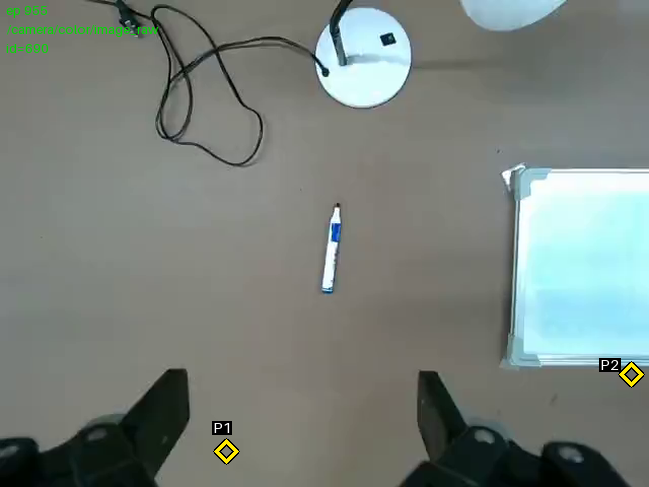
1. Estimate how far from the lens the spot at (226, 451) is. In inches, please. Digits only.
24.9
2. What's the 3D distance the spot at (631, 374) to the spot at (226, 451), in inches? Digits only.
25.4
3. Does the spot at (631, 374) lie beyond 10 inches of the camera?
Yes
